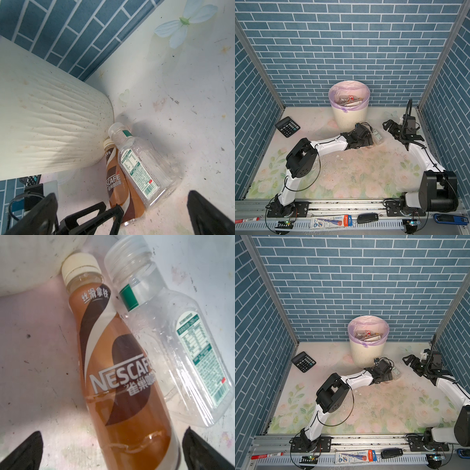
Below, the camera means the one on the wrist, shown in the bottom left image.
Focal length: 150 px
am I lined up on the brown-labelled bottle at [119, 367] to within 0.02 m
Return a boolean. false
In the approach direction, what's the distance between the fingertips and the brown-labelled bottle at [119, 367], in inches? 0.7
